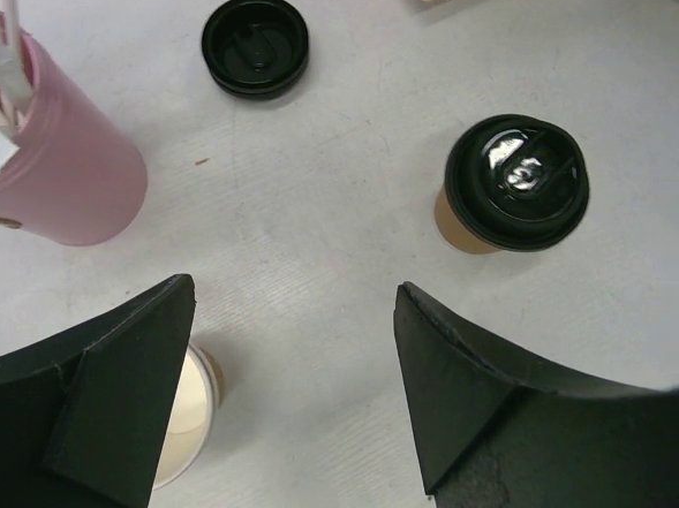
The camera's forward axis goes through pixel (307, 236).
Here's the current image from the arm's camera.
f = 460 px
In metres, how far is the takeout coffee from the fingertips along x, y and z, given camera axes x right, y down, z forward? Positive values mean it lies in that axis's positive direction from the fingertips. (0.127, -0.050, 0.119)
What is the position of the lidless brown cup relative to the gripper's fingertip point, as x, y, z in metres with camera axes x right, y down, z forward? (-0.082, 0.108, 0.175)
